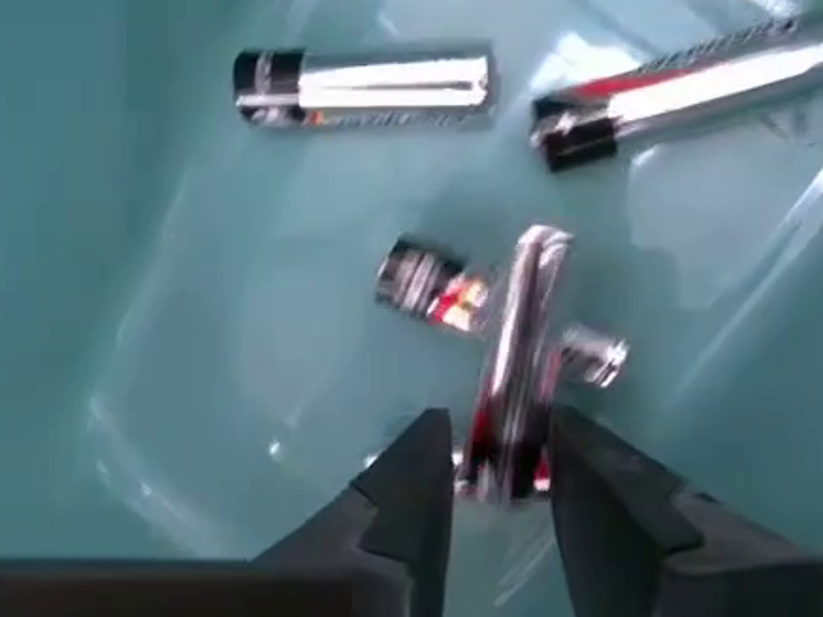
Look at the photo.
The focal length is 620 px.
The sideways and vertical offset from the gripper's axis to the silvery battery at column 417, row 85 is 1.4cm left and 5.9cm up.
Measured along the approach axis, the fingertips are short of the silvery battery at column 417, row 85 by 2.4cm.
